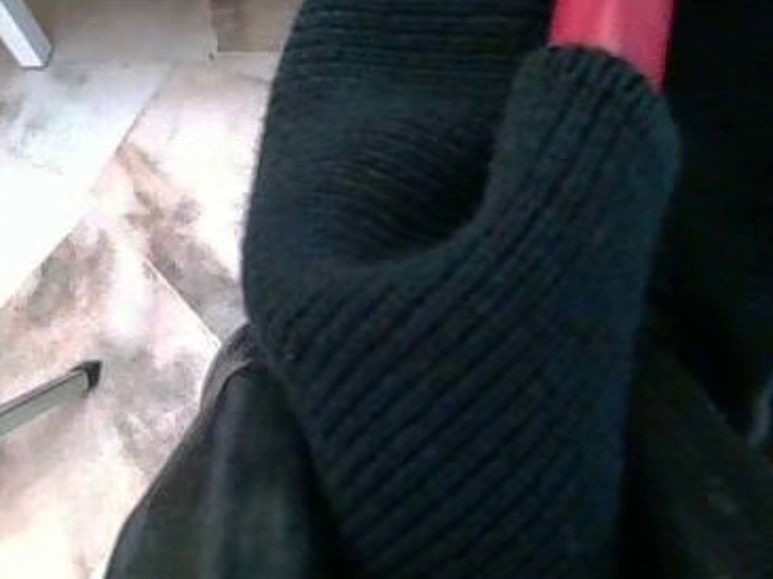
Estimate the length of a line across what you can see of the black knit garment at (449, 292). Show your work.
Actual size ≈ 3.1 cm
Opposite edges: (246, 262), (637, 321)
Apparent size = √((637 − 246)² + (321 − 262)²) = 395 px
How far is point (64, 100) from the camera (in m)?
1.16
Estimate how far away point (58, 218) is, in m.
1.07
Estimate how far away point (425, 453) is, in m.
0.06
